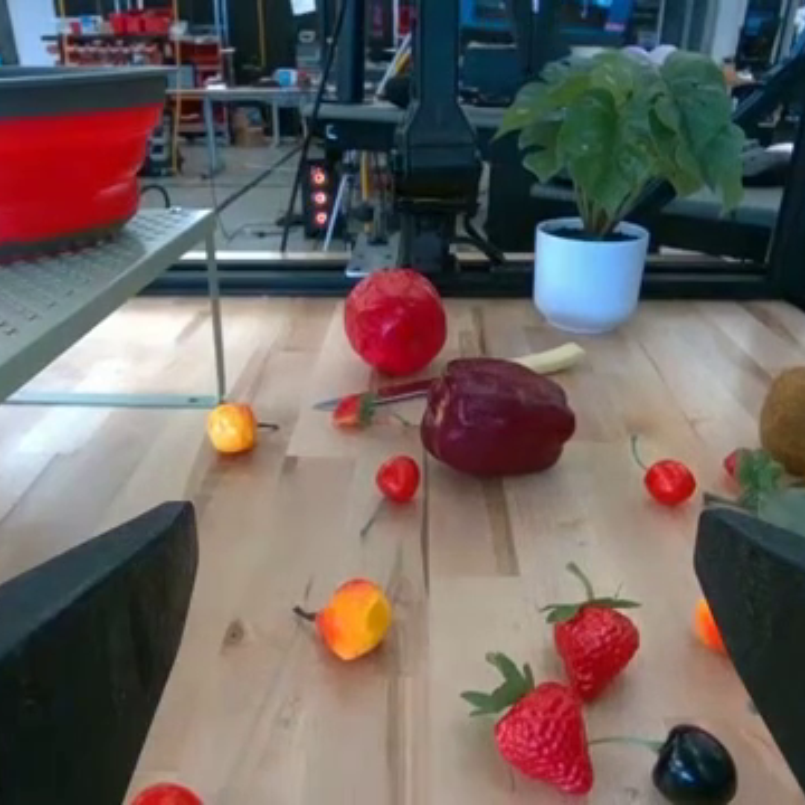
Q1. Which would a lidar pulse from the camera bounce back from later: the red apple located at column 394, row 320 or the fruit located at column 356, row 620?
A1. the red apple

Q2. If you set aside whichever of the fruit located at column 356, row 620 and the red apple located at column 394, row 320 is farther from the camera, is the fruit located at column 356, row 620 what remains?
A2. yes

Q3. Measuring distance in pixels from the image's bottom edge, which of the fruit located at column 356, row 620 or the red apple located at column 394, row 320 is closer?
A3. the fruit

